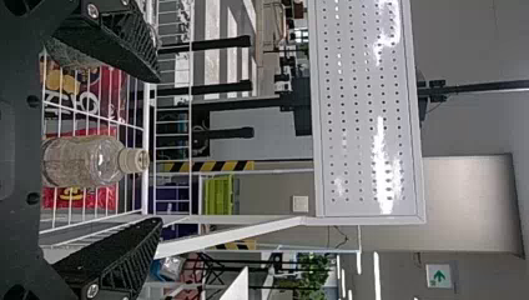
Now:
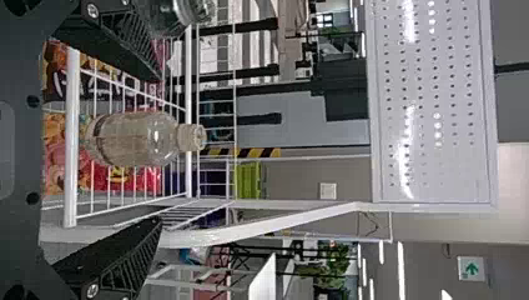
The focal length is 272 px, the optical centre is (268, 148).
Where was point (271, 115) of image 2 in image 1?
[244, 129]
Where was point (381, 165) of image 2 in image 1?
[323, 181]
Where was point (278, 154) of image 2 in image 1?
[252, 167]
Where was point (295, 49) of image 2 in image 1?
[273, 63]
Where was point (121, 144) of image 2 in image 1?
[64, 167]
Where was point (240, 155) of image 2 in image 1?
[214, 168]
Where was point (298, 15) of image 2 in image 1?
[277, 30]
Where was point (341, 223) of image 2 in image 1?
[313, 234]
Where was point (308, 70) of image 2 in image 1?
[287, 84]
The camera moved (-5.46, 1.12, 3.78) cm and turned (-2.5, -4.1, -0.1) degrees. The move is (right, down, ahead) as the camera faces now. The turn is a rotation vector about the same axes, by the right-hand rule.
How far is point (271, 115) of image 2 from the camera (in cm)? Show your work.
In image 1: (244, 129)
Lens distortion: small
Corrected for the turn = (244, 129) rotated by (2.5, 4.1, 0.1) degrees = (264, 117)
Shift in x = 264 - 271 = -7 px, too small to triangulate
Estimated depth ~ 171.4 cm
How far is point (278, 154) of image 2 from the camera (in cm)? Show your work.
In image 1: (252, 167)
Lens distortion: small
Corrected for the turn = (252, 167) rotated by (2.5, 4.1, 0.1) degrees = (271, 155)
Shift in x = 271 - 278 = -7 px, too small to triangulate
Estimated depth ~ 213.3 cm
